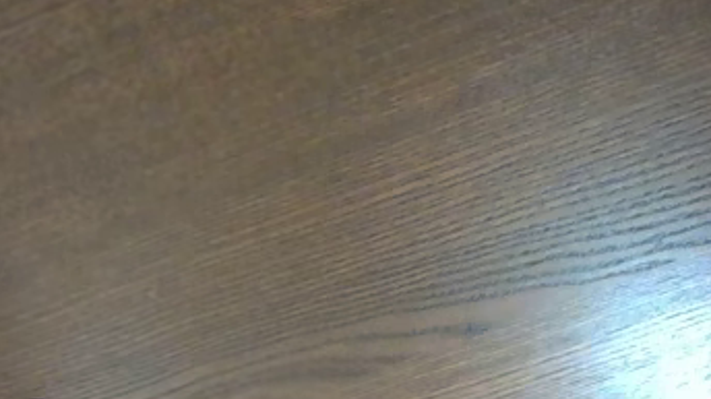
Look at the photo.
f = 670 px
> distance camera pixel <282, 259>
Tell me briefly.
The depth of pixel <282, 259> is 26.1 centimetres.
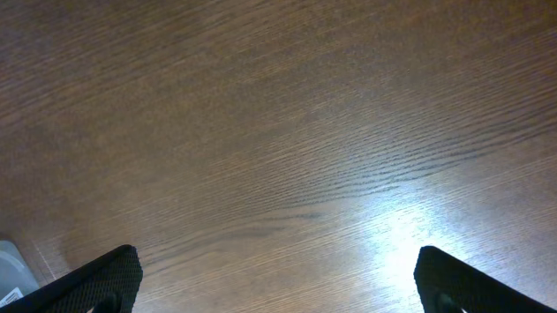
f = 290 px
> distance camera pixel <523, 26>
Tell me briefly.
The depth of pixel <523, 26> is 23.0 centimetres.
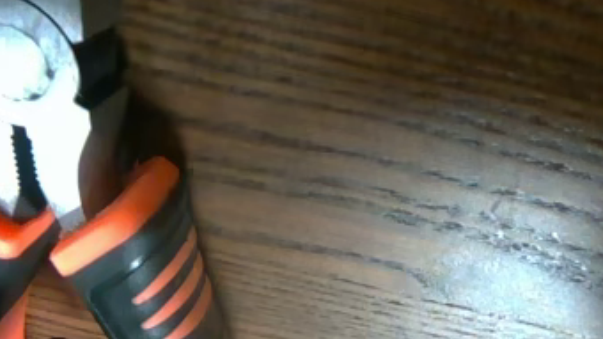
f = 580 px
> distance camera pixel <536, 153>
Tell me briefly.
The depth of pixel <536, 153> is 7.7 centimetres.
